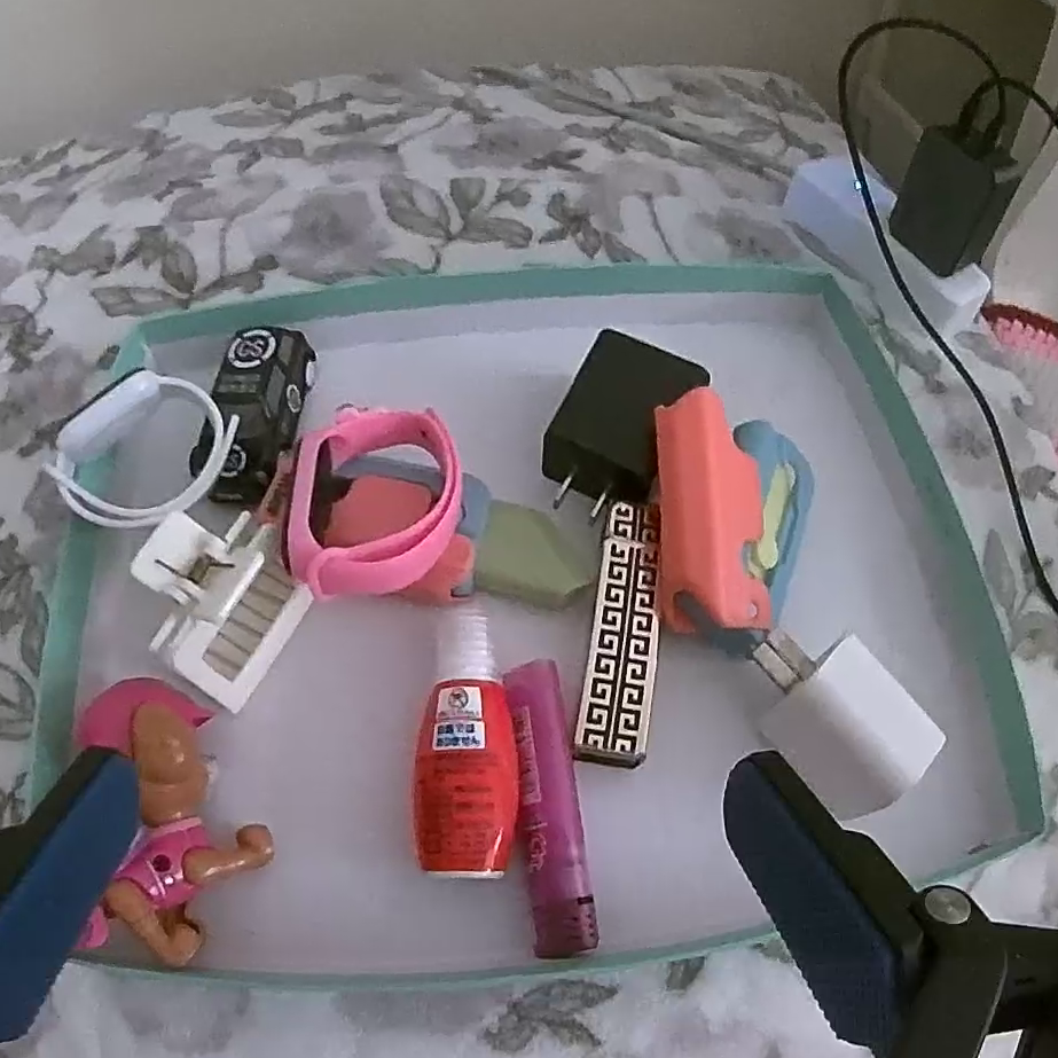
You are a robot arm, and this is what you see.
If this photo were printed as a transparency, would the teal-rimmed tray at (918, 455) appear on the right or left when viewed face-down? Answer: left
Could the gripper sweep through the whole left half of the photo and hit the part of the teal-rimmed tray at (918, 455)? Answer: no
